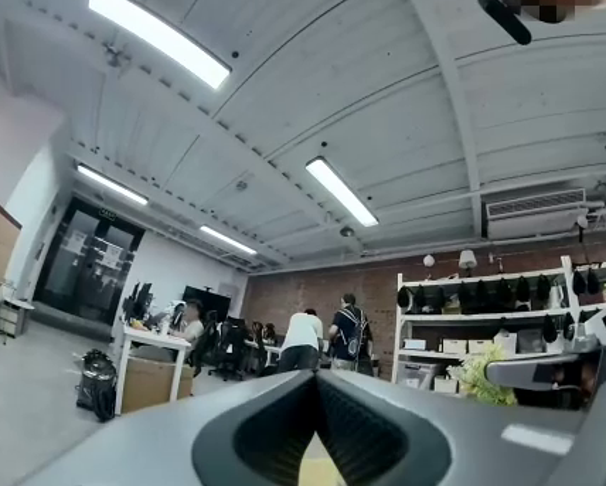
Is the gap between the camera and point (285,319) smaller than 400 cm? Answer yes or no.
no
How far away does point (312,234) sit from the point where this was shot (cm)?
430
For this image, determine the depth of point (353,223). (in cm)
365
